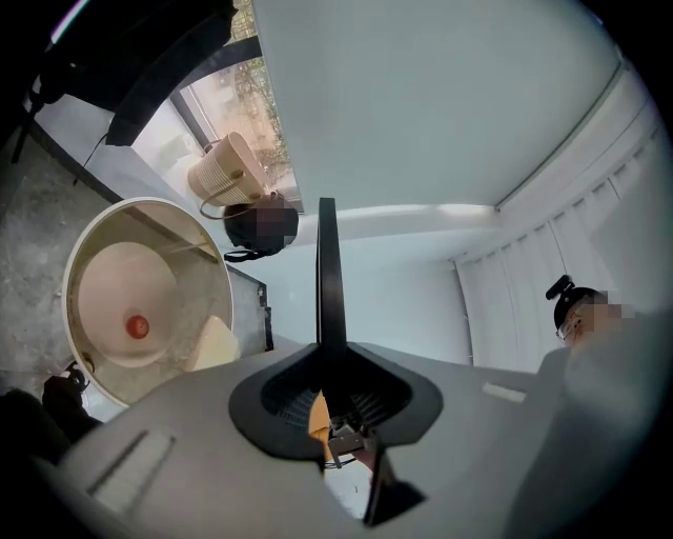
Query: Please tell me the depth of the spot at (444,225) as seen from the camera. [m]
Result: 1.0 m
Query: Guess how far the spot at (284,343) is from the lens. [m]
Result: 1.7 m
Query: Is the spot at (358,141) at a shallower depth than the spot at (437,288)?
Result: Yes
